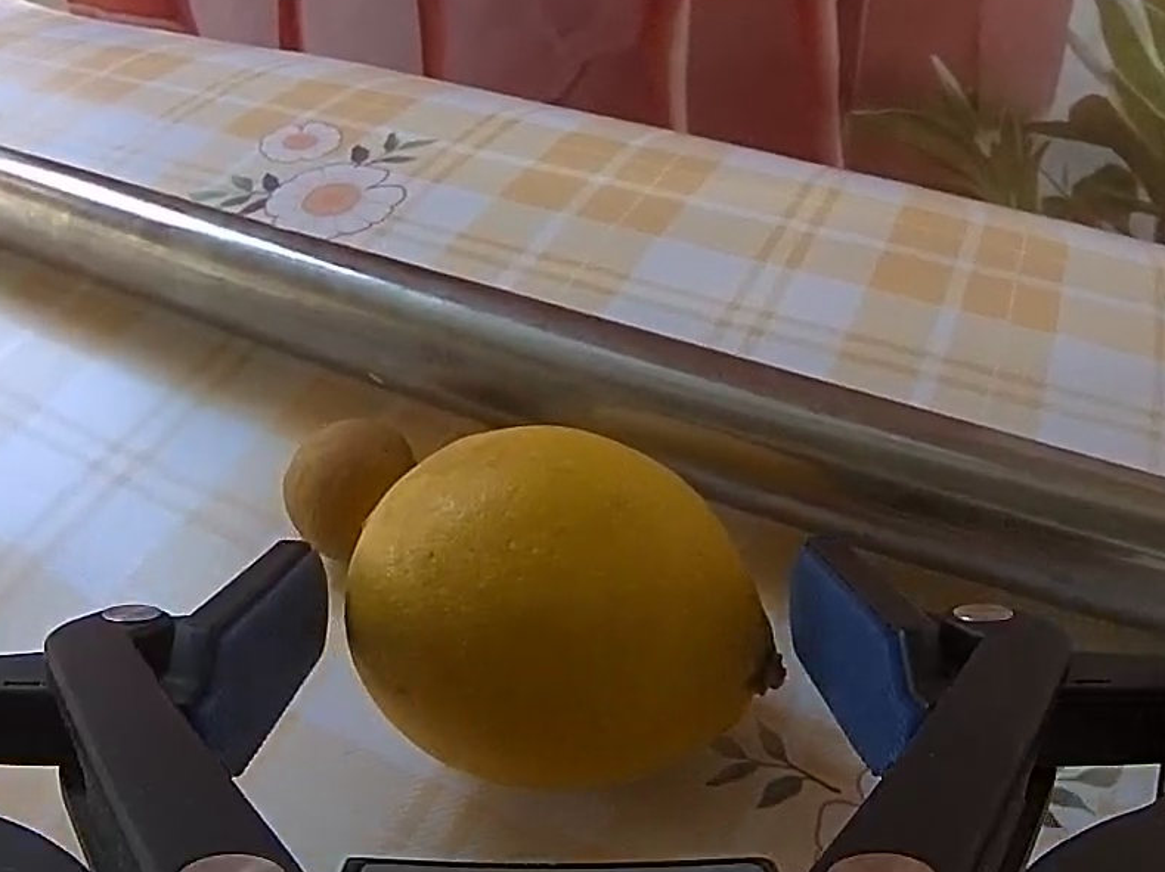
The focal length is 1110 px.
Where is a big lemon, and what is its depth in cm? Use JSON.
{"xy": [555, 618], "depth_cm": 12.9}
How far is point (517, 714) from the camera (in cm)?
13.0
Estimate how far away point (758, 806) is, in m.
0.163
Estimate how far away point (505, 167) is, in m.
0.327
